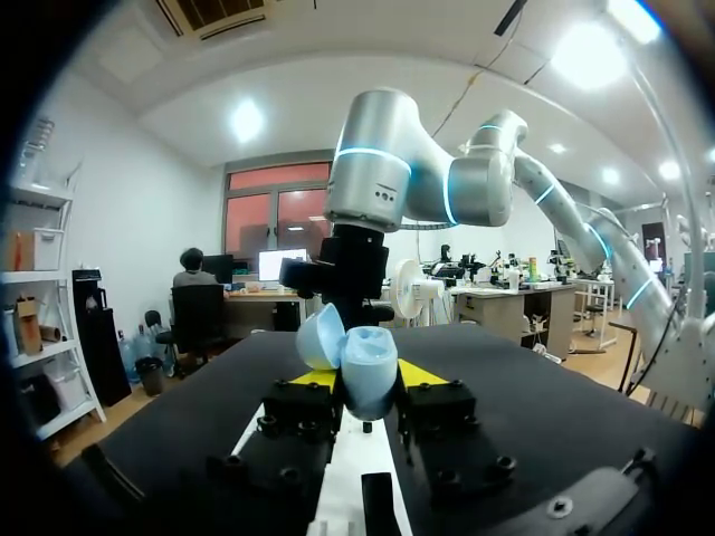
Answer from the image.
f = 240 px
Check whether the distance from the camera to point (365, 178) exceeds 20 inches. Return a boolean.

false

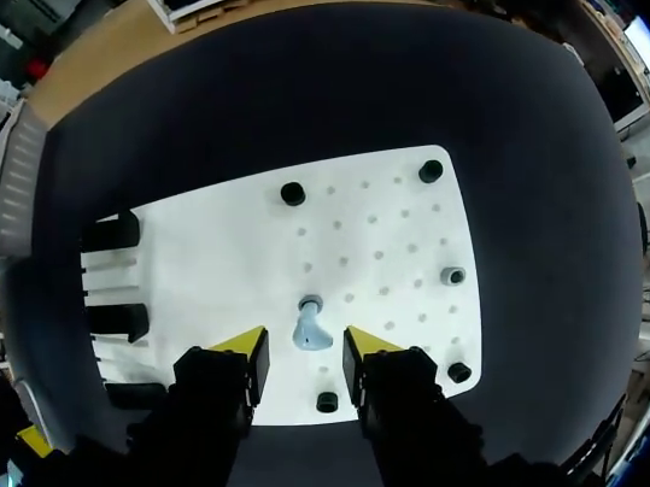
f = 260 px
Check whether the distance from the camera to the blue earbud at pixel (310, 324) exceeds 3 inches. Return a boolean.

true

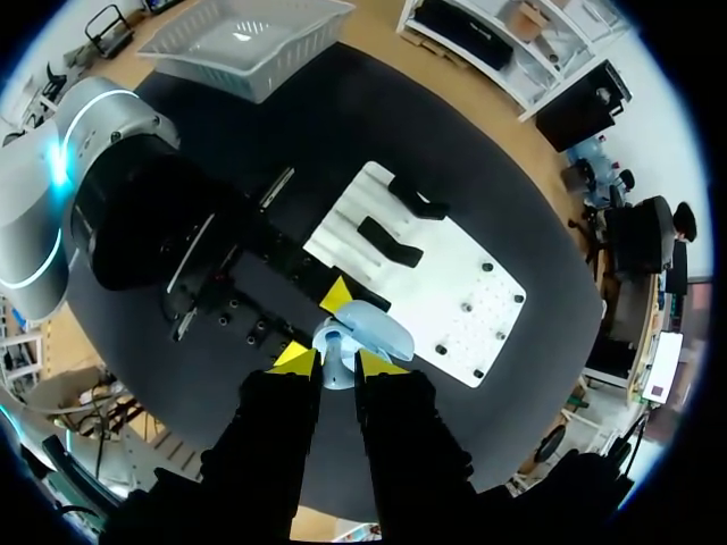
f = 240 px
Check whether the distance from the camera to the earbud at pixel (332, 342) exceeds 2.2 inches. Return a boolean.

true

